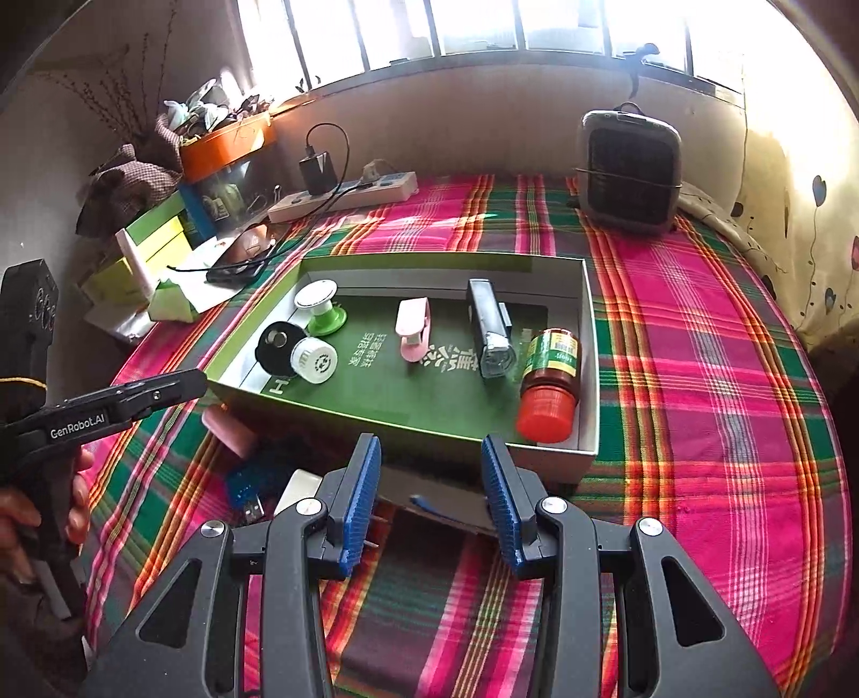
[request] For my lab report, what is the width of the pink clip near (413, 316) in millimeters? Digits only.
[reply] 21
[request] How far into the scene is the pink clip near (413, 316), counting from the camera in millimeters? Digits only.
[reply] 212
[request] how far between the pink clip near (413, 316) and the white charger block near (395, 187)
In millimeters, please. Digits only.
[reply] 305
